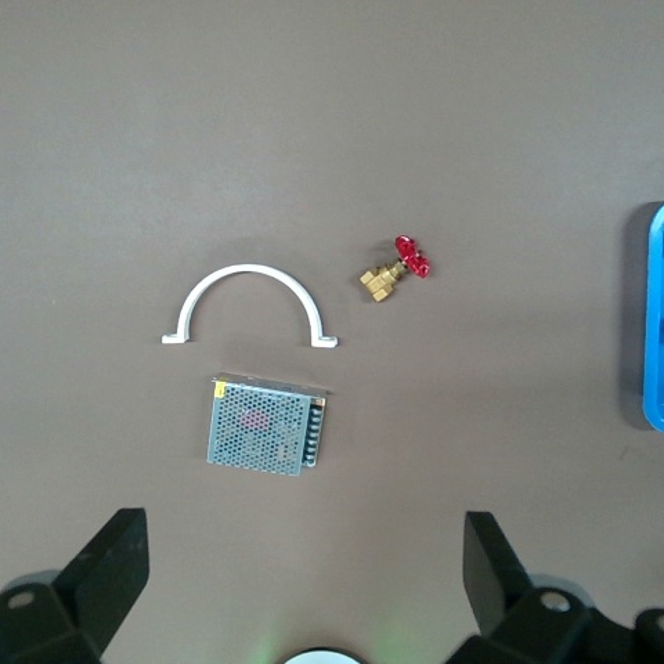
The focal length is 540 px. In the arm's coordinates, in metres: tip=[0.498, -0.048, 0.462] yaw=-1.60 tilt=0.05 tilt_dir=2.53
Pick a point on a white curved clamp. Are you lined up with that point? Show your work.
White curved clamp: pixel (317, 339)
Spot straight below the gripper: (342, 338)
Gap right in the image ~ -0.027 m
Gap up in the image ~ 0.002 m
Image right, in the arm's axes = (cos(yaw), sin(yaw)) = (cos(-1.60), sin(-1.60)) = (-0.029, -1.000)
Image up, in the arm's axes = (-sin(yaw), cos(yaw)) = (1.000, -0.029)
Move = gap right * image right + gap up * image up = -0.027 * (-0.029, -1.000) + 0.002 * (1.000, -0.029) = (0.003, 0.027) m
New position = tip + move = (0.498, -0.048) + (0.003, 0.027) = (0.501, -0.021) m
Length of the move = sqrt(0.003**2 + 0.027**2) = 0.027 m
Lined up (within 0.02 m)? 0.027 >= 0.02, so no
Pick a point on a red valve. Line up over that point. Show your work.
Red valve: pixel (407, 248)
Spot straight below the gripper: (342, 338)
Gap right in the image ~ 0.072 m
Gap up in the image ~ 0.101 m
Image right, in the arm's axes = (cos(yaw), sin(yaw)) = (cos(-1.60), sin(-1.60)) = (-0.029, -1.000)
Image up, in the arm's axes = (-sin(yaw), cos(yaw)) = (1.000, -0.029)
Move = gap right * image right + gap up * image up = 0.072 * (-0.029, -1.000) + 0.101 * (1.000, -0.029) = (0.099, -0.075) m
New position = tip + move = (0.498, -0.048) + (0.099, -0.075) = (0.597, -0.123) m
Length of the move = sqrt(0.099**2 + (-0.075)**2) = 0.124 m
Lined up already (within 0.02 m)? 0.124 >= 0.02, so no
